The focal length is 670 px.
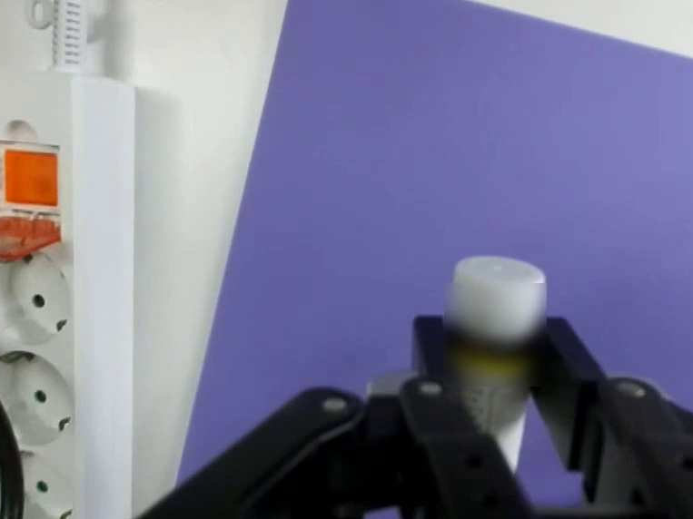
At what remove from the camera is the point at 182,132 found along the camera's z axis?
0.28 metres

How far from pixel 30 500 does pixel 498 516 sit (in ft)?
0.90

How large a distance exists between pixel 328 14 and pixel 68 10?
0.317 ft

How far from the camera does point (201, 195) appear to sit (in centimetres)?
28.1

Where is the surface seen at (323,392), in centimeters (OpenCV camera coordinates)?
(-0.4, 2.4, 12.1)

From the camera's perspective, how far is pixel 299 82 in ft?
0.87

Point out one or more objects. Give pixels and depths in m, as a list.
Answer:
- bottle [497,300]: 0.153 m

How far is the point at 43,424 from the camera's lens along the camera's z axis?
284 millimetres

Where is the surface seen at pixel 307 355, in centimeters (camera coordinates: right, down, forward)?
(-1.6, 4.1, 28.1)

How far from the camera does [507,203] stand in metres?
0.26

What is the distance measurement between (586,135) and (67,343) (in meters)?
0.21

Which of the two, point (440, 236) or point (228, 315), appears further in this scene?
point (228, 315)

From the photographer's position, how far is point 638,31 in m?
0.24

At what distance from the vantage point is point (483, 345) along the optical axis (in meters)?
0.15

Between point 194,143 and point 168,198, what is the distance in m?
0.03

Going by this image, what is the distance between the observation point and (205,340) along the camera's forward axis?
0.29 metres

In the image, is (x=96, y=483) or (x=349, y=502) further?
(x=96, y=483)

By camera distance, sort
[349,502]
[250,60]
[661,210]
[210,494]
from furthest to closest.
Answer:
[250,60], [661,210], [349,502], [210,494]
